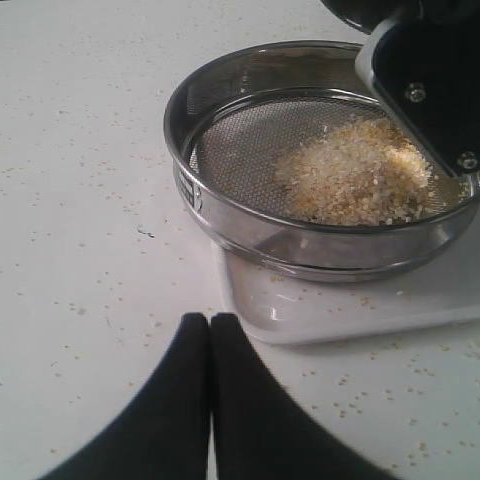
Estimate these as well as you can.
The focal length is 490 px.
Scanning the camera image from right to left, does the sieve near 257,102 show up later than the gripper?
no

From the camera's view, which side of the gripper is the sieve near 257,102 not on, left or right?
left

